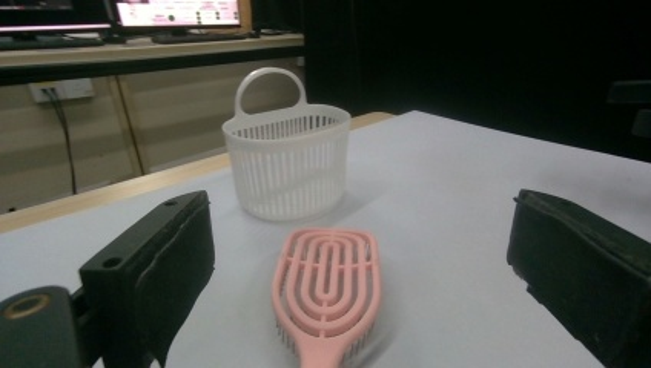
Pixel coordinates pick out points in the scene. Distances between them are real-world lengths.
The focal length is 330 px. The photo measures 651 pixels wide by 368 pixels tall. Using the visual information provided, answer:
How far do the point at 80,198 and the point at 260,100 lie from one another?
1340 millimetres

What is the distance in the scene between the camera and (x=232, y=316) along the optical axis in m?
0.238

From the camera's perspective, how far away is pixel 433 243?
1.042ft

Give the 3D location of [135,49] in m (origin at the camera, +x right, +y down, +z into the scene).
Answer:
(-0.678, -0.482, 1.188)

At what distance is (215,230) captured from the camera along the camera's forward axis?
1.082ft

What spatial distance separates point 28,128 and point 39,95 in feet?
0.384

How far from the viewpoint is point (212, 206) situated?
1.218 feet

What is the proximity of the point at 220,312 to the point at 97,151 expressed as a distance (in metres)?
1.332

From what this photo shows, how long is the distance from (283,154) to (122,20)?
159.3 cm

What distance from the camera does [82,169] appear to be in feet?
4.126

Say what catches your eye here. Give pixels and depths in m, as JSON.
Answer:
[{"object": "hairbrush", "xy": [329, 295], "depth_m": 0.215}]

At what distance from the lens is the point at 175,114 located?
1.446m

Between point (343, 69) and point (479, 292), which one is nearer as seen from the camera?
point (479, 292)

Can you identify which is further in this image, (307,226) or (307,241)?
(307,226)

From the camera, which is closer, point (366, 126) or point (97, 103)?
point (366, 126)

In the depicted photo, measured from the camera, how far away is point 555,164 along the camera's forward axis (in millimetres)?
481

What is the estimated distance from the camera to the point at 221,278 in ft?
0.891

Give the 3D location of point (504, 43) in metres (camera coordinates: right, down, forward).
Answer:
(0.460, -0.358, 0.843)
